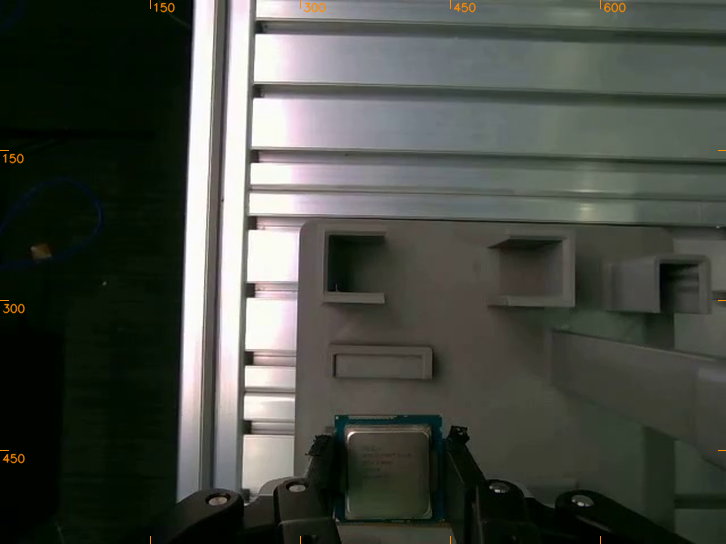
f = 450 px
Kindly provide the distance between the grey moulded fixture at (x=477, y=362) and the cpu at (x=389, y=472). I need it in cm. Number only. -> 13.0
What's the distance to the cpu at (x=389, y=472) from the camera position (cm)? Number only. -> 14.1
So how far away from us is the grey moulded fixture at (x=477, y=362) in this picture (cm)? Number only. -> 25.7
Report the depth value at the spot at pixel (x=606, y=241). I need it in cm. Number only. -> 26.0
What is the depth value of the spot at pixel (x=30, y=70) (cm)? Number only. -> 113.7
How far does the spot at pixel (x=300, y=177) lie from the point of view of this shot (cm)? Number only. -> 26.9
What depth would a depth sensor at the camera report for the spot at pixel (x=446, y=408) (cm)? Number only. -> 25.6
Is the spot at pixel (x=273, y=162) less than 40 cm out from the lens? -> yes
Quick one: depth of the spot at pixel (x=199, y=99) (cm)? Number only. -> 26.8
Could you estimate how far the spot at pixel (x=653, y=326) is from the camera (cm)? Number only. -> 25.9
